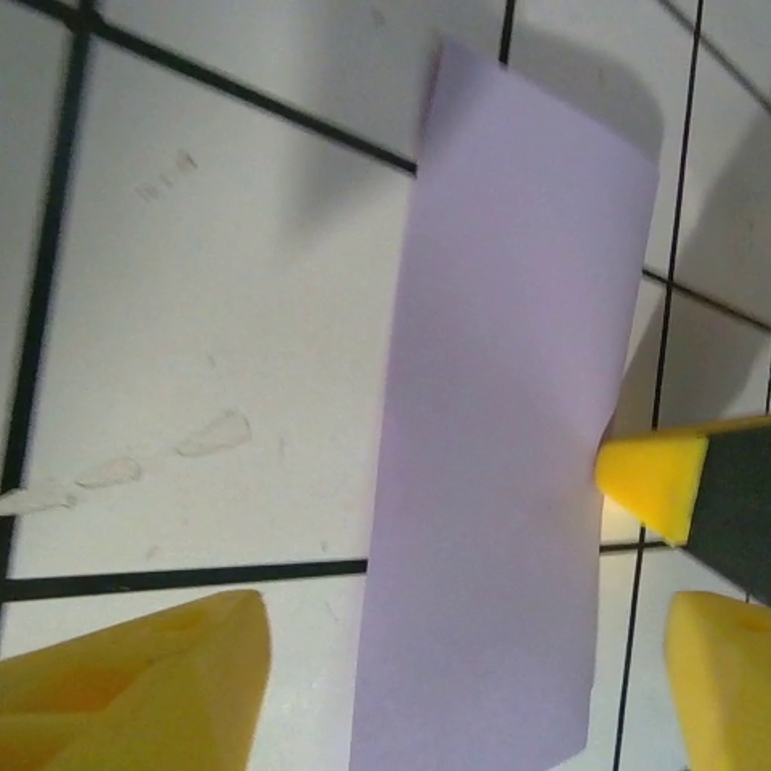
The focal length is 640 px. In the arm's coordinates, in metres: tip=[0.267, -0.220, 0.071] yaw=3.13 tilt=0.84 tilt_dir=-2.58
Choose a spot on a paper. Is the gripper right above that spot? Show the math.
Paper: at (530, 199)
Spot straight below the gripper: (268, 536)
Gap right in the picture ≈ 0.083 m
Gap up in the picture ≈ 0.086 m
Picture right, in the arm's axes = (cos(yaw), sin(yaw)) = (cos(3.13), sin(3.13)) = (-1.000, 0.012)
Picture up, in the arm's axes = (-sin(yaw), cos(yaw)) = (-0.012, -1.000)
Move = gap right × picture right + gap up × picture up = 0.083 × (-1.000, 0.012) + 0.086 × (-0.012, -1.000) = (-0.084, -0.085) m
Target = tip + move = (0.267, -0.220) + (-0.084, -0.085) = (0.183, -0.305) m
Distance to move = √((-0.084)² + (-0.085)²) = 0.120 m
Lined up (within 0.02 m)? 0.120 ≥ 0.02, so no
